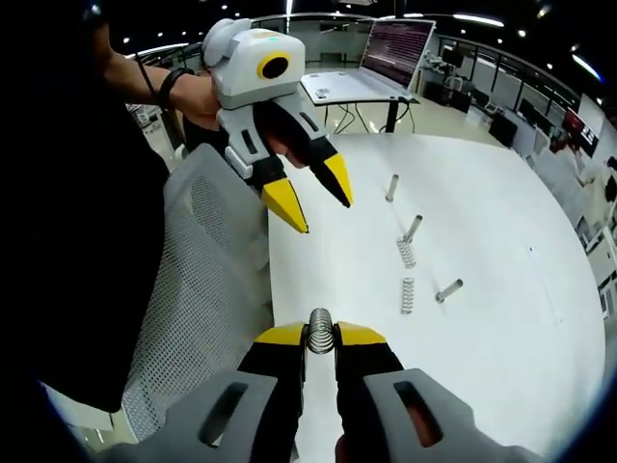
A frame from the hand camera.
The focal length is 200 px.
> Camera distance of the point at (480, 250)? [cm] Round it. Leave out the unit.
30
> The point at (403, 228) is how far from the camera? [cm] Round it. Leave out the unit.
34
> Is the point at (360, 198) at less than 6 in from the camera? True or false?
false
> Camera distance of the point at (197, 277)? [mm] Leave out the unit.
217
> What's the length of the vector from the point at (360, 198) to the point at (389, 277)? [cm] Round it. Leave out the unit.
17
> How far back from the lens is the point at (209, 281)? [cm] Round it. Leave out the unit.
23
